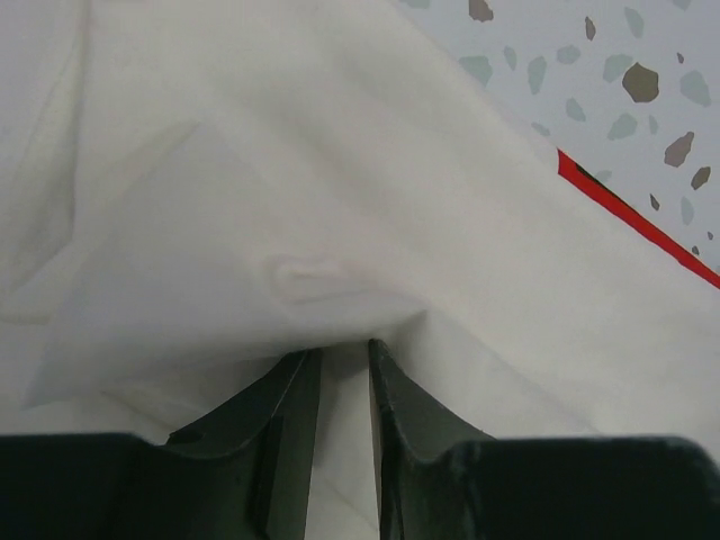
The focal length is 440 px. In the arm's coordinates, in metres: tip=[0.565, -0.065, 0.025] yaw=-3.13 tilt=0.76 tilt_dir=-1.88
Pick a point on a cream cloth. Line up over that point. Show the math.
Cream cloth: pixel (339, 225)
Going straight down, the gripper lands at: (339, 342)
Error right in the picture: about 0.001 m
Error up in the picture: about 0.040 m
Picture right, in the arm's axes = (cos(yaw), sin(yaw)) = (cos(-3.13), sin(-3.13)) = (-1.000, -0.012)
Picture up, in the arm's axes = (-sin(yaw), cos(yaw)) = (0.012, -1.000)
Move = error right * picture right + error up * picture up = 0.001 * (-1.000, -0.012) + 0.040 * (0.012, -1.000) = (-0.001, -0.040) m
Target = tip + move = (0.565, -0.065) + (-0.001, -0.040) = (0.564, -0.105) m
Length of the move = sqrt((-0.001)^2 + (-0.040)^2) = 0.040 m
Lined up before the move (within 0.02 m)? 0.040 >= 0.02, so no
